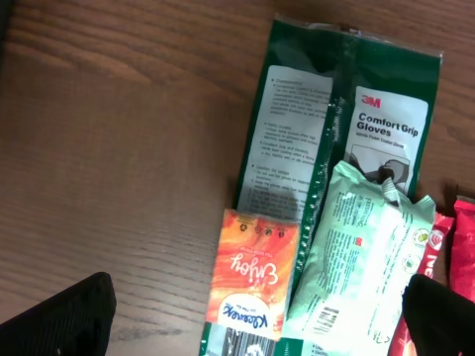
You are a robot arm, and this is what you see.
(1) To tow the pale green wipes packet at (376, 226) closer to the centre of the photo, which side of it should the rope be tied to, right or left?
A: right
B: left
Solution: B: left
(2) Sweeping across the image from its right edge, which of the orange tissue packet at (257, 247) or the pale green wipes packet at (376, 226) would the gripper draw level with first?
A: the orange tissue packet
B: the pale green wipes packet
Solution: B: the pale green wipes packet
